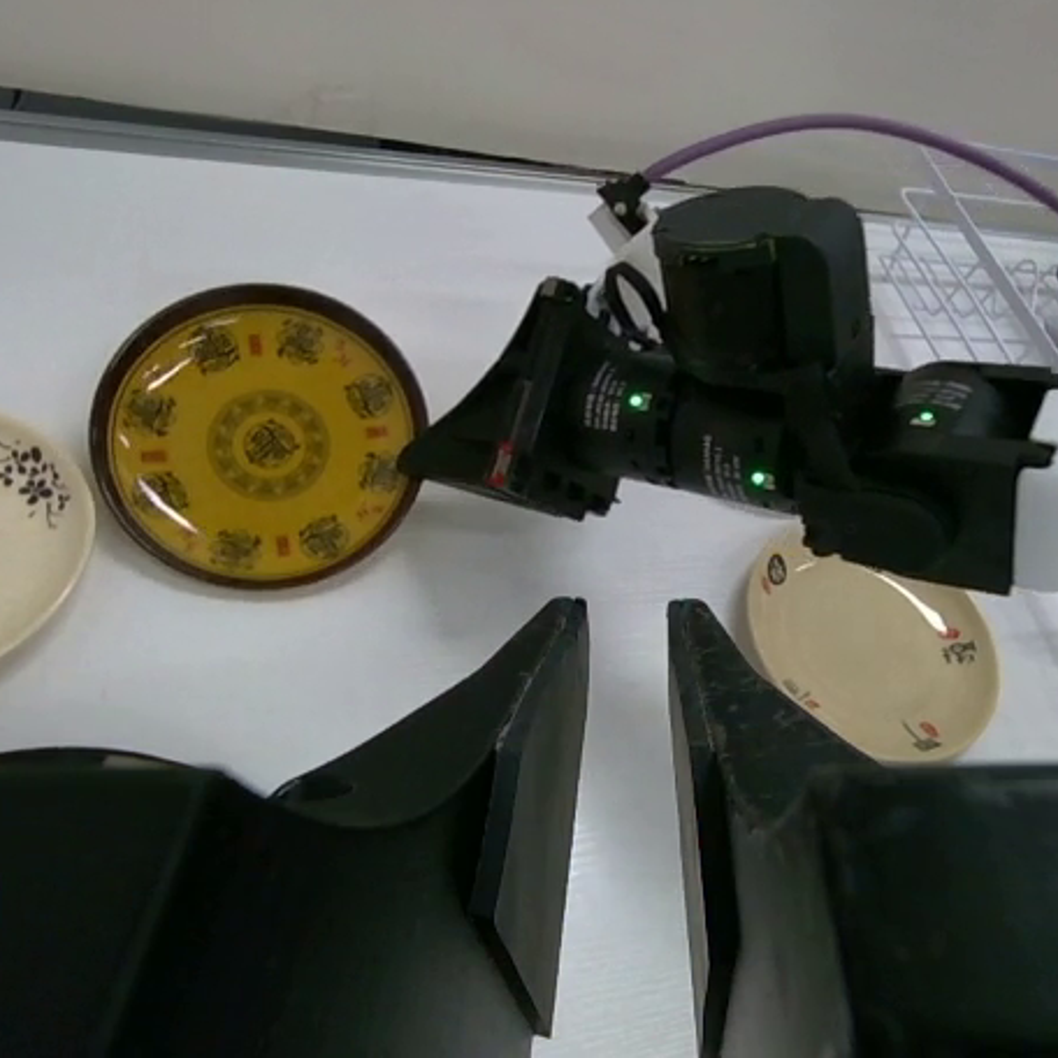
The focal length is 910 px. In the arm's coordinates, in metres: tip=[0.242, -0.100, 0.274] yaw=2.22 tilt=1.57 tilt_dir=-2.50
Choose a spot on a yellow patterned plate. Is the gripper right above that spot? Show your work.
Yellow patterned plate: pixel (258, 409)
Where the gripper would land: (453, 967)
Gap right in the picture ≈ -0.125 m
Gap up in the picture ≈ 0.223 m
Picture right, in the arm's axes = (cos(yaw), sin(yaw)) = (cos(2.22), sin(2.22)) = (-0.605, 0.797)
Picture up, in the arm's axes = (-sin(yaw), cos(yaw)) = (-0.797, -0.605)
Move = gap right * picture right + gap up * picture up = -0.125 * (-0.605, 0.797) + 0.223 * (-0.797, -0.605) = (-0.102, -0.235) m
New position = tip + move = (0.242, -0.100) + (-0.102, -0.235) = (0.140, -0.335) m
Length of the move = sqrt((-0.102)^2 + (-0.235)^2) = 0.256 m
Lined up (within 0.02 m)? 0.256 >= 0.02, so no
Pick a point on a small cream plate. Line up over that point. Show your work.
Small cream plate: pixel (880, 653)
Where the gripper would land: (453, 967)
Gap right in the picture ≈ 0.209 m
Gap up in the picture ≈ 0.169 m
Picture right, in the arm's axes = (cos(yaw), sin(yaw)) = (cos(2.22), sin(2.22)) = (-0.605, 0.797)
Picture up, in the arm's axes = (-sin(yaw), cos(yaw)) = (-0.797, -0.605)
Move = gap right * picture right + gap up * picture up = 0.209 * (-0.605, 0.797) + 0.169 * (-0.797, -0.605) = (-0.261, 0.064) m
New position = tip + move = (0.242, -0.100) + (-0.261, 0.064) = (-0.019, -0.036) m
Length of the move = sqrt((-0.261)^2 + 0.064^2) = 0.269 m
Lined up before the move (within 0.02 m)? 0.269 >= 0.02, so no
